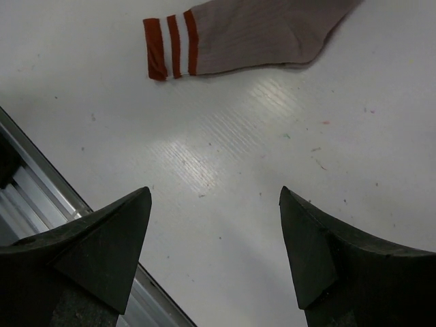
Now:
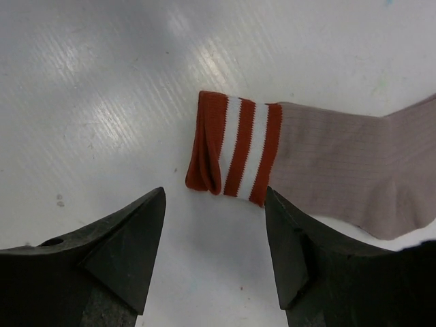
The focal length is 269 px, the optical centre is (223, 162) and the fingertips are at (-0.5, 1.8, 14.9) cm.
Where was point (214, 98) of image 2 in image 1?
[149, 22]
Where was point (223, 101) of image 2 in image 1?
[154, 22]
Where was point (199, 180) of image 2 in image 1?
[156, 73]
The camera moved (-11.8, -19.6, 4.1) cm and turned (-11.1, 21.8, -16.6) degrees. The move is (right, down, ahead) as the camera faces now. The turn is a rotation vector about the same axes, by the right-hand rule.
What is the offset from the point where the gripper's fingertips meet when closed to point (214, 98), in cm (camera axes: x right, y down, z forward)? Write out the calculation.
Match in image 1: (149, 22)
Lens distortion: small
Without the rotation = (149, 22) rotated by (11.1, -21.8, 16.6) degrees = (70, -129)
Disparity in y = -129 - 98 = -227 px
Pixels from centre = -129 - 162 = -291 px
Depth = (focal length × move down - pixels from centre × move ahead) / disparity = (269 × (-19.6) - (-291) × 4.1) / (-227) = (-5272.4 - (-1193.1)) / (-227) = -4079.3 / (-227) = 18.0 cm
Right of the camera = (x - centre x) × depth / focal length = (214 - 223) × 18.0 / 269 = -0.6 cm
Down from the camera = (y - centre y) × depth / focal length = (98 - 162) × 18.0 / 269 = -4.3 cm
Offset = (right, down, depth) - fingertips = (-0.6, -4.3, 18.0) - (-0.5, 1.8, 14.9) = (-0.1, -6.1, 3.1) cm
Is that point where the fingertips would close? no
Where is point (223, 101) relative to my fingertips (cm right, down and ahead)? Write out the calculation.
Match in image 1: (154, 22)
Lens distortion: small
Without the rotation = (154, 22) rotated by (11.1, -21.8, 16.6) degrees = (78, -125)
Disparity in y = -125 - 101 = -226 px
Pixels from centre = -125 - 162 = -287 px
Depth = (focal length × move down - pixels from centre × move ahead) / disparity = (269 × (-19.6) - (-287) × 4.1) / (-226) = (-5272.4 - (-1176.7)) / (-226) = -4095.7 / (-226) = 18.1 cm
Right of the camera = (x - centre x) × depth / focal length = (223 - 223) × 18.1 / 269 = 0.0 cm
Down from the camera = (y - centre y) × depth / focal length = (101 - 162) × 18.1 / 269 = -4.1 cm
Offset = (right, down, depth) - fingertips = (0.0, -4.1, 18.1) - (-0.5, 1.8, 14.9) = (0.5, -5.9, 3.2) cm
Is that point where the fingertips would close? no
